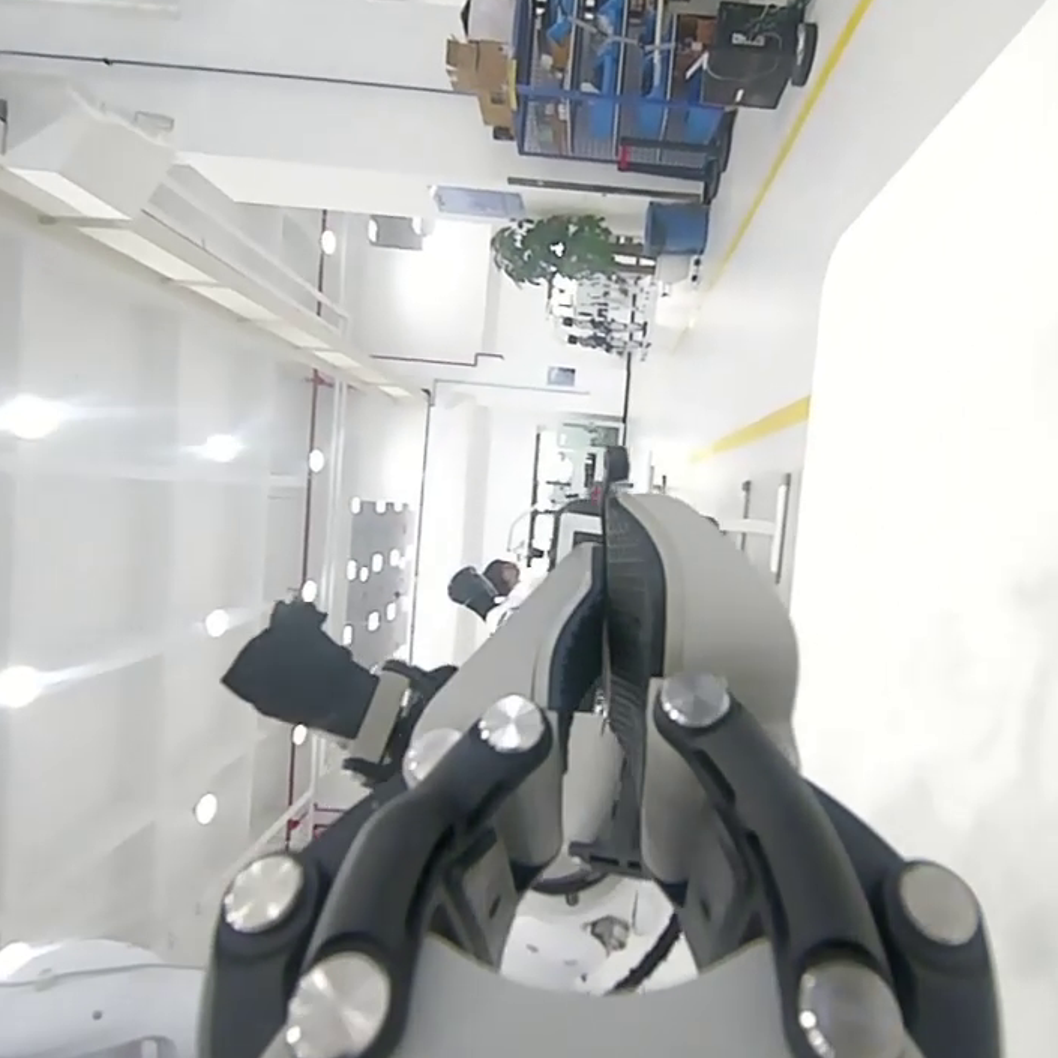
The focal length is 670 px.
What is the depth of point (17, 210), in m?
4.40
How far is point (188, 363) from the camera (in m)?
5.67
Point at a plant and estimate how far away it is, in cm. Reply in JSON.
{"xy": [560, 245], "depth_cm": 530.4}
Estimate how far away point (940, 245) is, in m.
0.44
